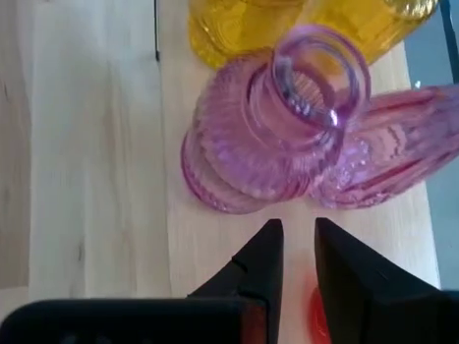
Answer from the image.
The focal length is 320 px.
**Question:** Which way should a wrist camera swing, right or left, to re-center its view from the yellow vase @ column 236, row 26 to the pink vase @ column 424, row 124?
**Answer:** right

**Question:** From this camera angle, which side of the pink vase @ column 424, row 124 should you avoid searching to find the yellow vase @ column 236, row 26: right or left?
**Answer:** right

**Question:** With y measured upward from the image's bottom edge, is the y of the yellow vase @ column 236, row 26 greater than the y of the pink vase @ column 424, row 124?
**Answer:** yes

